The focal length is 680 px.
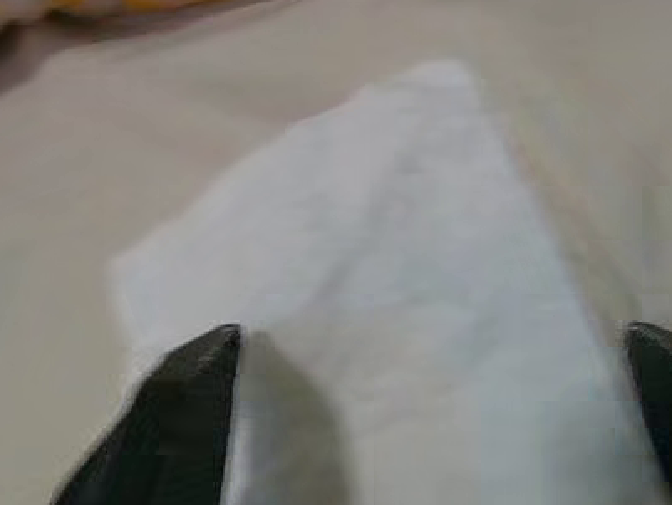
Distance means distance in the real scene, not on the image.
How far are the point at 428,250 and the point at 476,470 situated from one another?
3.7cm

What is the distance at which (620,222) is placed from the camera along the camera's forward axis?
107mm

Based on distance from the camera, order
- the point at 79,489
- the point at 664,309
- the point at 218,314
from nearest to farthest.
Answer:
the point at 79,489, the point at 664,309, the point at 218,314

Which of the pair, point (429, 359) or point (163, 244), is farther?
point (163, 244)

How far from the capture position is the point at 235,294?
131 millimetres

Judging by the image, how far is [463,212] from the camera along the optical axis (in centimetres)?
11.7

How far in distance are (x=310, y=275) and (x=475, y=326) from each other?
31mm

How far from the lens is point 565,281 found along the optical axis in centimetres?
10.5

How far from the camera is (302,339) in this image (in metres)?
0.12

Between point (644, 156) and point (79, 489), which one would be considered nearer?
point (79, 489)

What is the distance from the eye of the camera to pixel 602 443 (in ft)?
0.30

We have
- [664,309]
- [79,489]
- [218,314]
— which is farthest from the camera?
[218,314]

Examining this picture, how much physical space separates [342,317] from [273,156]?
0.149 feet

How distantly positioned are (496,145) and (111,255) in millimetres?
91

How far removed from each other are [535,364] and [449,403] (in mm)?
14

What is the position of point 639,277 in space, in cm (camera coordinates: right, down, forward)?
(4.6, 0.4, 10.2)

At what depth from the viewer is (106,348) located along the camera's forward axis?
147 mm

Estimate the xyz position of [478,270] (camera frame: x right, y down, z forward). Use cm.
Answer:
(2.3, 0.3, 11.0)

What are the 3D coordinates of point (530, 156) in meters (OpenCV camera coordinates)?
(0.034, -0.017, 0.119)

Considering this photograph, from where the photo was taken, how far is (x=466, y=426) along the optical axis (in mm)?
100

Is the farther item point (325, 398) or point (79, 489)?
point (325, 398)

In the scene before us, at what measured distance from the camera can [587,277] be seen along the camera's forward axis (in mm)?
104

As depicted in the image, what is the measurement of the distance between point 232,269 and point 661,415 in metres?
0.08
